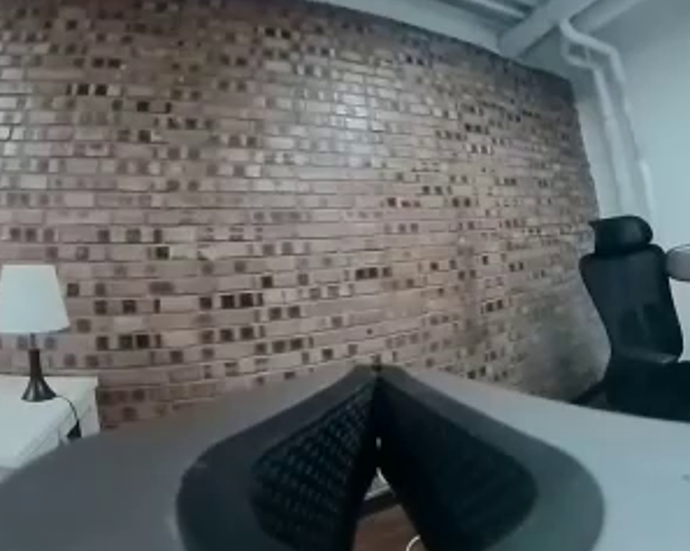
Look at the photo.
Please determine whether pixel [87, 119] is closer to the camera than pixel [403, 235]. True or false? -> true
Estimate the distance between the camera and pixel [514, 259]. Tell me briefly. -> 1.8 m, roughly.
Kindly provide the distance between pixel [279, 270] and pixel [87, 301]. Tell me briefly. -> ~0.7 m
Where along the depth axis is pixel [61, 282], counting from the camera? Tell me briefly. -> Looks like 1.0 m.
From the camera, how far is pixel [423, 119]? Tell me briefly. -> About 1.6 m from the camera.
What's the distance to pixel [279, 270] from the camera position? Answer in a sentence. -> It's about 1.3 m away.
camera to pixel [87, 301] distance pls
Tell me briefly. -> Depth: 1.1 m.
